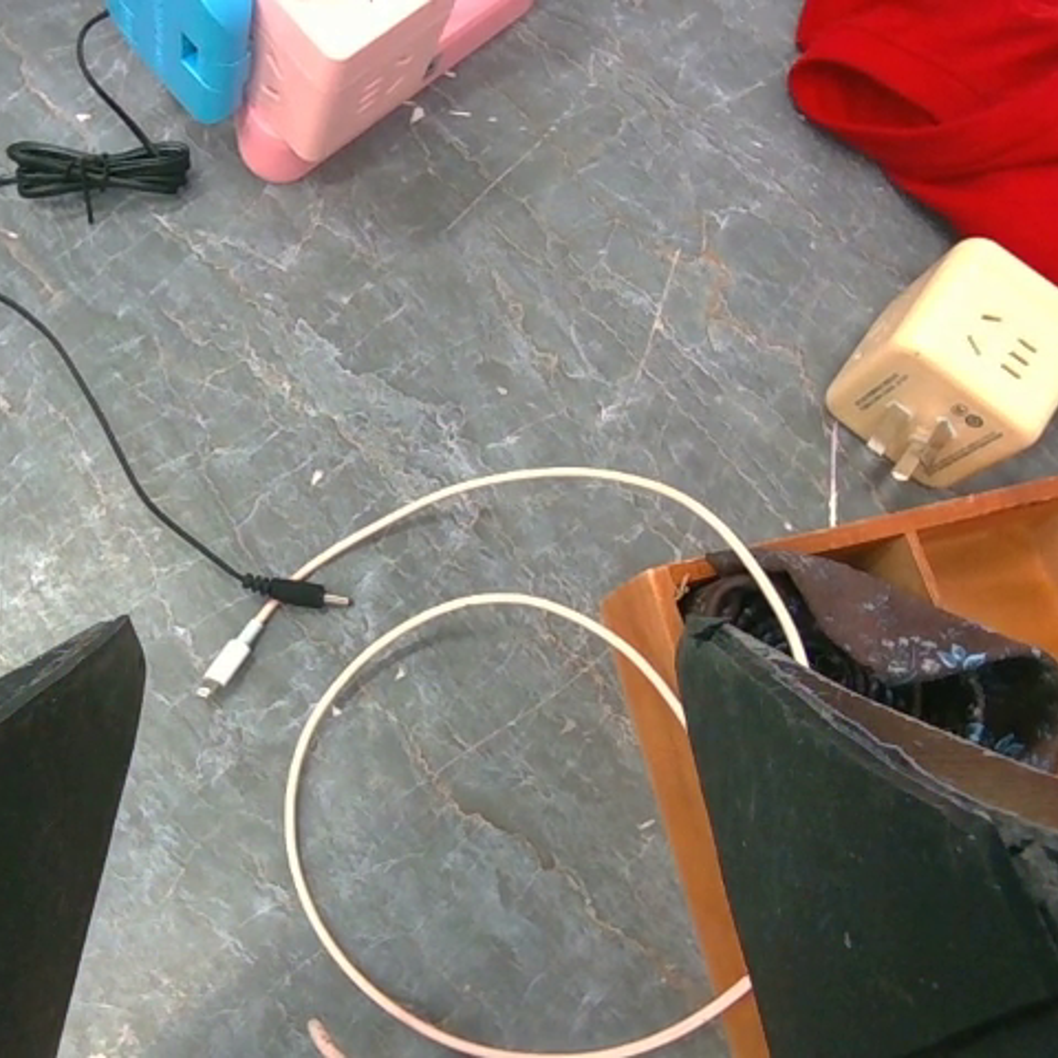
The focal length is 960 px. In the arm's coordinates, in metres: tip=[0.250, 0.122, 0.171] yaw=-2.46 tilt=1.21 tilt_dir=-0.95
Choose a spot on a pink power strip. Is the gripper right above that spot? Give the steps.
Pink power strip: pixel (349, 54)
Spot straight below the gripper: (341, 743)
Error right in the image ~ -0.007 m
Error up in the image ~ 0.193 m
Image right, in the arm's axes = (cos(yaw), sin(yaw)) = (cos(-2.46), sin(-2.46)) = (-0.777, -0.630)
Image up, in the arm's axes = (-sin(yaw), cos(yaw)) = (0.630, -0.777)
Move = error right * image right + error up * image up = -0.007 * (-0.777, -0.630) + 0.193 * (0.630, -0.777) = (0.127, -0.146) m
New position = tip + move = (0.250, 0.122) + (0.127, -0.146) = (0.377, -0.024) m
Distance to move = sqrt(0.127**2 + (-0.146)**2) = 0.194 m
Lined up (within 0.02 m)? 0.194 >= 0.02, so no
